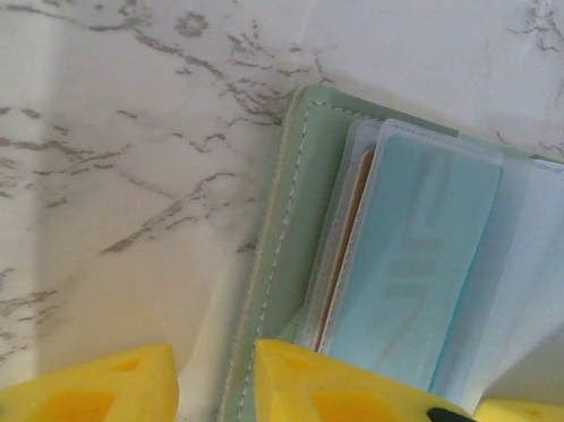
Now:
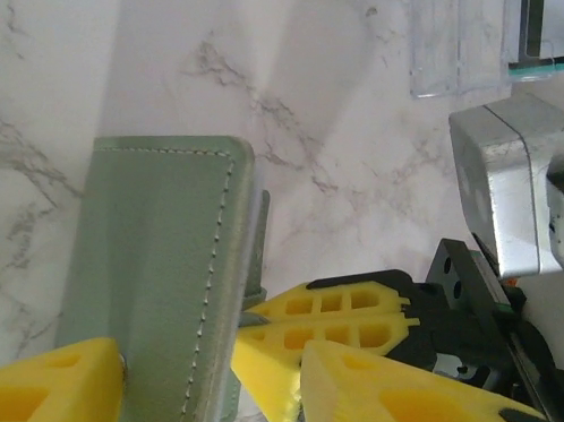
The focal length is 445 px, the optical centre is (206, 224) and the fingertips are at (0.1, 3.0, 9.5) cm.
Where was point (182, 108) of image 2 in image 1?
[495, 76]
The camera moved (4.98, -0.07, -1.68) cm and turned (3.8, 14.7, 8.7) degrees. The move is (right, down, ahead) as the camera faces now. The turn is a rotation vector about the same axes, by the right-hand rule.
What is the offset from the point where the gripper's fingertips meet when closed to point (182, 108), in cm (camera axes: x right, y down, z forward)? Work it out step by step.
In image 1: (495, 76)
Lens distortion: small
Without the rotation = (495, 76) rotated by (-3.8, -14.7, -8.7) degrees = (330, 94)
Disparity in x = 330 − 182 = 148 px
Pixels from centre = 330 − 206 = 124 px
Depth = (focal length × move right − pixels from centre × move ahead) / disparity = (445 × 4.98 − 124 × (-1.68)) / 148 = (2216.1 − (-208.32)) / 148 = 2424.42 / 148 = 16.4 cm
Right of the camera = (x − centre x) × depth / focal length = (182 − 206) × 16.4 / 445 = -0.9 cm
Down from the camera = (y − centre y) × depth / focal length = (108 − 224) × 16.4 / 445 = -4.3 cm
Offset = (right, down, depth) − fingertips = (-0.9, -4.3, 16.4) − (0.1, 3.0, 9.5) = (-1.0, -7.3, 6.9) cm
Between the fingers? no
